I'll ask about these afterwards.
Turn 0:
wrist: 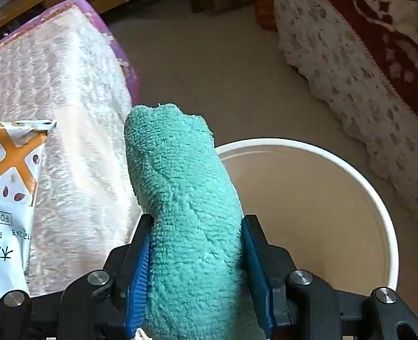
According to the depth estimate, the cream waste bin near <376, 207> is 246 millimeters from the camera.
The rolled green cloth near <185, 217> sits 104 millimeters from the camera.
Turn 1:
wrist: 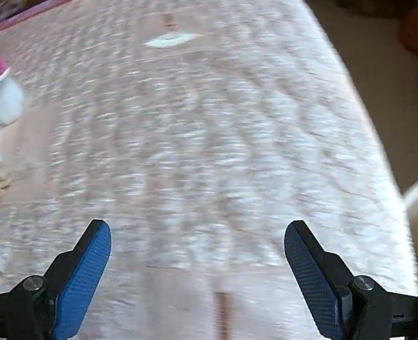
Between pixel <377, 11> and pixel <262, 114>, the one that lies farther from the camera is pixel <377, 11>.
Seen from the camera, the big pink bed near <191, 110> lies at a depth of 256 millimeters.
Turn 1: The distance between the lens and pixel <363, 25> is 1017 millimeters.
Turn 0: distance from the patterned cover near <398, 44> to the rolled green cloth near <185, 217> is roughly 454 millimeters
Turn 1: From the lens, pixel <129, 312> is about 165 millimeters away.
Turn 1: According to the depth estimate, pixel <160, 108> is 264 millimeters from the camera.
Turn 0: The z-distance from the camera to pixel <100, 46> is 542 millimeters.
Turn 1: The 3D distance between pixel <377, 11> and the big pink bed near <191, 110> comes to 1297 millimeters.
